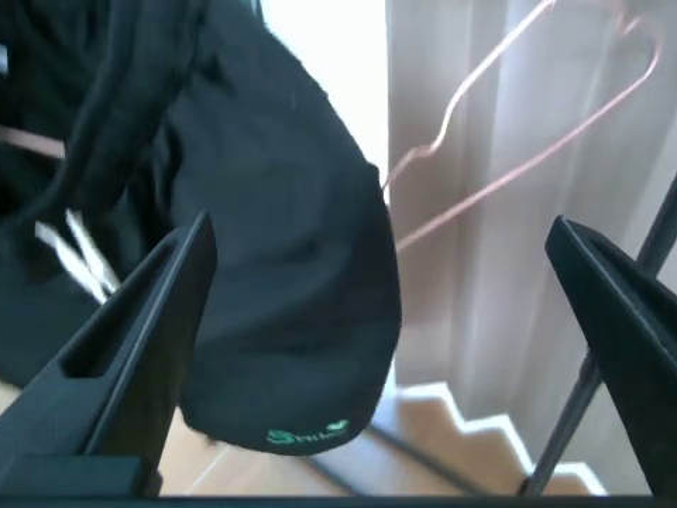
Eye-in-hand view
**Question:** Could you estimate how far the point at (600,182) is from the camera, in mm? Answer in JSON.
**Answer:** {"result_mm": 571}

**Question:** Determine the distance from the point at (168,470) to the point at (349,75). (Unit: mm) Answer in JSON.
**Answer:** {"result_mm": 1087}

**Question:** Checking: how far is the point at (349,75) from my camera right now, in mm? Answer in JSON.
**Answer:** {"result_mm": 702}

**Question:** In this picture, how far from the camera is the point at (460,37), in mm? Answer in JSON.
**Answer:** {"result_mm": 574}

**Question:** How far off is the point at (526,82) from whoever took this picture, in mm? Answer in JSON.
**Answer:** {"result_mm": 552}

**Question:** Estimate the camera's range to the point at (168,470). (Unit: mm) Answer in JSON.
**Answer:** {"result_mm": 1200}

